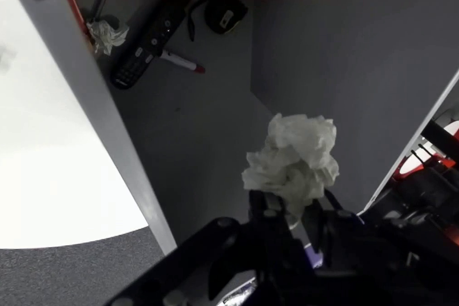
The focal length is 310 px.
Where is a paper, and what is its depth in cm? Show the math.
Pixel: (109, 37)
Edges: (103, 51), (108, 23)
Apparent size = sqrt((108 - 103)**2 + (51 - 23)**2) = 28 px
Real size ~ 4.8 cm
Distance from the camera = focal length * real size / apparent size = 310 * 4.8 / 28 = 53.1 cm
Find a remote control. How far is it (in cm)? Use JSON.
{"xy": [146, 49], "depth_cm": 59.0}
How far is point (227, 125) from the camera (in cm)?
77.4
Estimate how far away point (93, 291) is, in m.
2.86
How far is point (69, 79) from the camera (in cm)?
13.4
